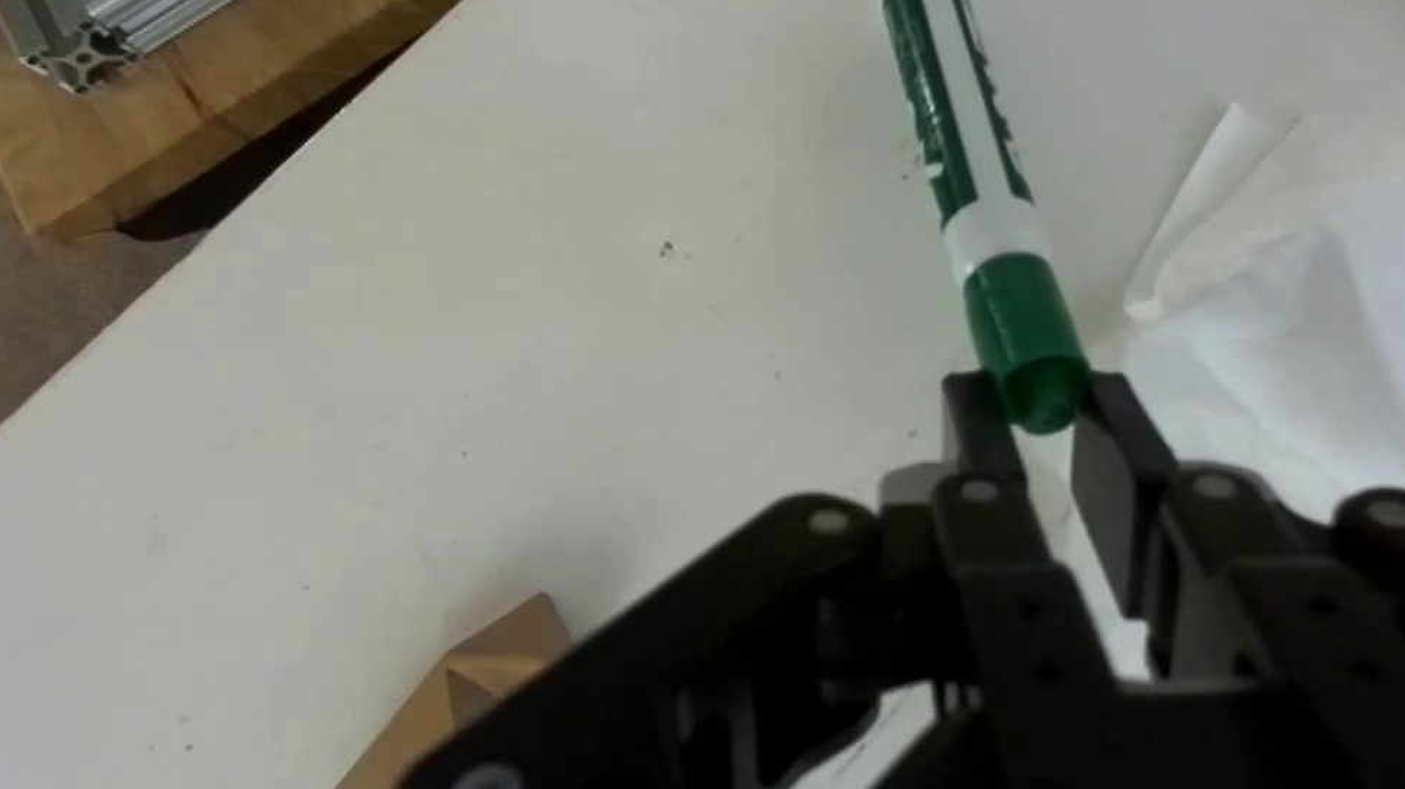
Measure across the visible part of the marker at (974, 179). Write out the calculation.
Real size ≈ 1.6 cm
Edges: (934, 192), (1019, 165)
Size in the image = √((1019 - 934)² + (192 - 165)²) = 89 px
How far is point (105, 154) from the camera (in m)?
0.525
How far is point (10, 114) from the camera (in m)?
0.533
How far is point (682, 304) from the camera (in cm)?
22.5
